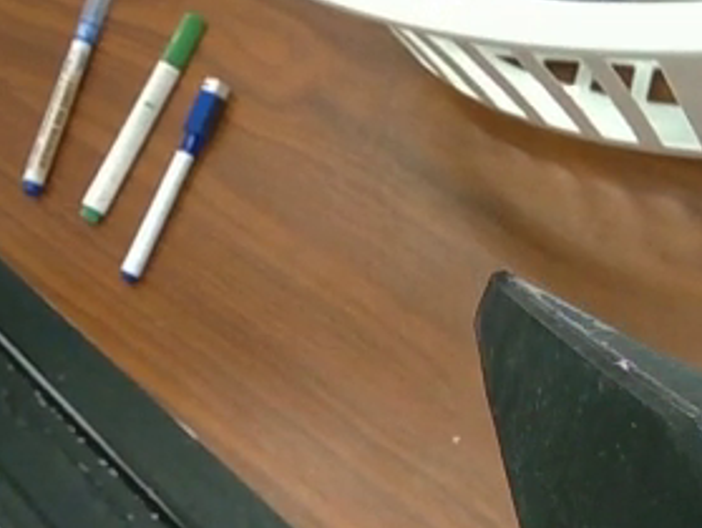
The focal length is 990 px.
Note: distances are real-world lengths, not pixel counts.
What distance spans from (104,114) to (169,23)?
0.202 ft

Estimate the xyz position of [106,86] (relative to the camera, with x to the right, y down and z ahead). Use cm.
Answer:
(-13.6, -9.8, 53.4)

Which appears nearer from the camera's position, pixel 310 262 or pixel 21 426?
pixel 310 262

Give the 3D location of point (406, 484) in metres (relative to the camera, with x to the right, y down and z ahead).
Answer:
(0.020, 0.087, 0.408)

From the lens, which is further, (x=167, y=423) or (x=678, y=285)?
(x=167, y=423)

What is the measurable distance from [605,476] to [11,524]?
42.7cm

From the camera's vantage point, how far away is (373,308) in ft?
1.422

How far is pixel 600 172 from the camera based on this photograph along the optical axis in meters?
0.409

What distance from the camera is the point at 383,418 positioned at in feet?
1.373

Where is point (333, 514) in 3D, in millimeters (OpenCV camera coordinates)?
(-9, 102, 417)

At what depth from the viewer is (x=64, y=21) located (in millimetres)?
564

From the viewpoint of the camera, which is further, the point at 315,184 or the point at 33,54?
the point at 33,54

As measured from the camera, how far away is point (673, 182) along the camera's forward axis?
397 millimetres

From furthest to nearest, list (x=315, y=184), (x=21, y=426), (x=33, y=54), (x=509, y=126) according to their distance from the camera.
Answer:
(x=33, y=54), (x=21, y=426), (x=315, y=184), (x=509, y=126)

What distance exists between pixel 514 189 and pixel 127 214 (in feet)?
0.654

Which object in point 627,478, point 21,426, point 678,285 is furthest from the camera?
point 21,426

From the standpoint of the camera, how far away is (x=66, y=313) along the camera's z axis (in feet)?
1.652

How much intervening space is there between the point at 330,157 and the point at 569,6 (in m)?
0.218

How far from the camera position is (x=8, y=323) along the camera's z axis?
0.518 meters

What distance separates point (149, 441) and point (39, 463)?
0.065 m

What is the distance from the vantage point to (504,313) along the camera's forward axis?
5.71 inches

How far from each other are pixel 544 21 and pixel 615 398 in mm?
166

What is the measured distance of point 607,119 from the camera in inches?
14.81
